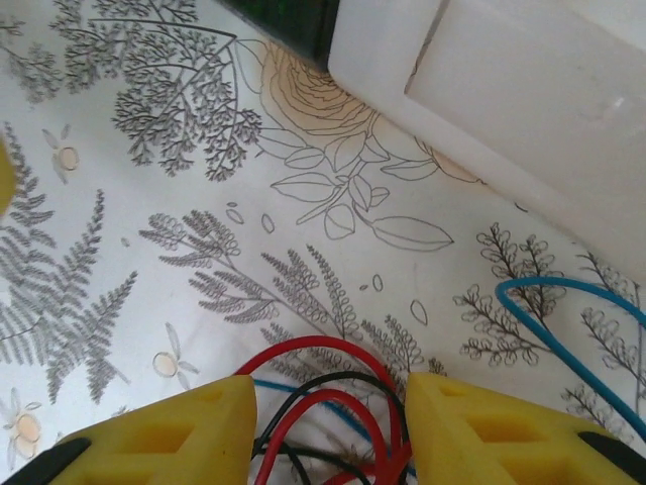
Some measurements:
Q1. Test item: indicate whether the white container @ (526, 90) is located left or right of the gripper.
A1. Right

